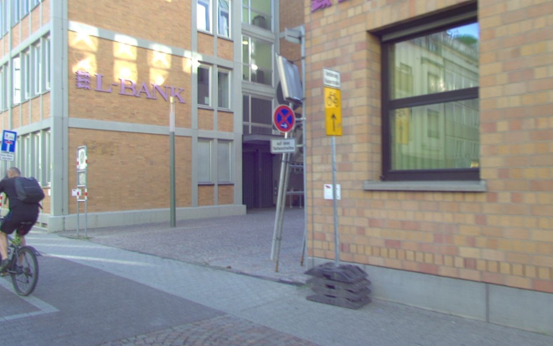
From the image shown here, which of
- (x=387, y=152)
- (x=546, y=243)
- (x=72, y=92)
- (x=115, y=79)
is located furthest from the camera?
(x=115, y=79)

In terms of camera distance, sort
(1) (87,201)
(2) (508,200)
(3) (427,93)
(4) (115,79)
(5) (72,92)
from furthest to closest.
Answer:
1. (4) (115,79)
2. (5) (72,92)
3. (1) (87,201)
4. (3) (427,93)
5. (2) (508,200)

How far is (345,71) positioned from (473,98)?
5.50ft

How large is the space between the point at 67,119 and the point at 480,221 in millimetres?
13869

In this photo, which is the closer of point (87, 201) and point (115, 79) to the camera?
point (87, 201)

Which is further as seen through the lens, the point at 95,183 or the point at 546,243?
the point at 95,183

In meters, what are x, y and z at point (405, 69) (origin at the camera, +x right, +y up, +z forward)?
(1.83, 1.42, 6.06)

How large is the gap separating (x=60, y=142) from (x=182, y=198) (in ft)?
16.8

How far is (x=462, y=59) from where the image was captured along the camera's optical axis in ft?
18.0

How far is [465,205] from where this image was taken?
4.89 m

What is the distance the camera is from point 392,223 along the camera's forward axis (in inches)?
217

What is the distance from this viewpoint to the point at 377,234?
5673 millimetres

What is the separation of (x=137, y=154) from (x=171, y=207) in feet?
9.32

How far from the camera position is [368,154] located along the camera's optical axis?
19.1ft

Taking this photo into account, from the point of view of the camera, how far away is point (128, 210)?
16238mm

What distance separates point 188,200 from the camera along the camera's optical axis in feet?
59.3

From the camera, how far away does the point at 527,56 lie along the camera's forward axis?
4.42 metres

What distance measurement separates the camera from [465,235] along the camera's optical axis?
16.0 feet

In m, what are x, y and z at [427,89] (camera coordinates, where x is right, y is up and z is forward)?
(2.08, 1.11, 5.87)

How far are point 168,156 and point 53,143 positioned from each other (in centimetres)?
427

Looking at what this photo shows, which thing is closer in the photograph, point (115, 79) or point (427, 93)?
point (427, 93)

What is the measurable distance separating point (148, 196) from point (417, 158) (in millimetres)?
12899

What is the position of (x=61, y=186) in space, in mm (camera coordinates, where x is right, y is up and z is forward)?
(-7141, -440, 14574)
